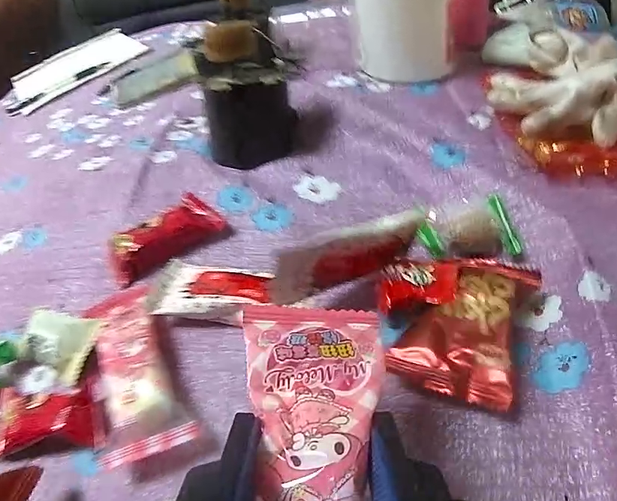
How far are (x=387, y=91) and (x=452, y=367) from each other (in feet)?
0.89

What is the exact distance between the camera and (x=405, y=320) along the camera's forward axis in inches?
7.77

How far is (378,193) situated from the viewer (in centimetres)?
26.6

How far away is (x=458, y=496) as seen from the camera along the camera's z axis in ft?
0.46

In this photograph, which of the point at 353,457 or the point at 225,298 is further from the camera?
the point at 225,298

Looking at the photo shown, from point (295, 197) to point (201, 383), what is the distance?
12.6cm

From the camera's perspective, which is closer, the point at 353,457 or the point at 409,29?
the point at 353,457

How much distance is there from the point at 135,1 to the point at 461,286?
1556 millimetres

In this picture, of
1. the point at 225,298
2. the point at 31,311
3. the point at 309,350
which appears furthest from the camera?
the point at 31,311

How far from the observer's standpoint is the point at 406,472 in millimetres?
89

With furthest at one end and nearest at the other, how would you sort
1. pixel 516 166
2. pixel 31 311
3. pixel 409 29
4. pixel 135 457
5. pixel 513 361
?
pixel 409 29 > pixel 516 166 > pixel 31 311 > pixel 513 361 > pixel 135 457

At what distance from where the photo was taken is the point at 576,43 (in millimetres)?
316

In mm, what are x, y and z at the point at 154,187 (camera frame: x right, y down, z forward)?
(-104, -45, 301)

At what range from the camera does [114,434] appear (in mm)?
160

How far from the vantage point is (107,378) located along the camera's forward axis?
0.578ft

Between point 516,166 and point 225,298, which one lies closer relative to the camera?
point 225,298

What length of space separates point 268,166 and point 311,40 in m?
0.19

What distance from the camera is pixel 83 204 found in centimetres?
30.4

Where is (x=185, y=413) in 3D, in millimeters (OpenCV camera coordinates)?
(-48, 62, 167)

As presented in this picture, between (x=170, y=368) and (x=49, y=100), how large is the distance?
48.6 centimetres

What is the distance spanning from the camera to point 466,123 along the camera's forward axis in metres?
0.31

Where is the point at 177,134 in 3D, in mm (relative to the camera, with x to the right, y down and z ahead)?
(-105, -96, 357)

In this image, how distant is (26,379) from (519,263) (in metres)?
0.26
